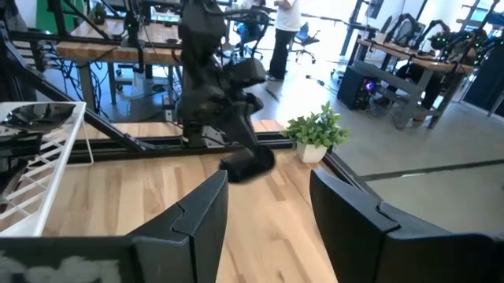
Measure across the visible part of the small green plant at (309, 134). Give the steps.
Physical size: about 12.9 cm
Opposite edges: (293, 142), (337, 121)
Size in pixels = sqrt((337 - 293)^2 + (142 - 121)^2) = 49 px
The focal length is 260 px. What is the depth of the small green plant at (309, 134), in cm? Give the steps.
Depth = focal length * physical size / size in pixels = 260 * 12.9 / 49 = 68.4 cm
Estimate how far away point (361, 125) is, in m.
3.191
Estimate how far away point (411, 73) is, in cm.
324.5
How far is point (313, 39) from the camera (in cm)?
488.6
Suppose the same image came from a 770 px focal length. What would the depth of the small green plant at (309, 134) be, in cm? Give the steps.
Depth = focal length * physical size / size in pixels = 770 * 12.9 / 49 = 202.7 cm
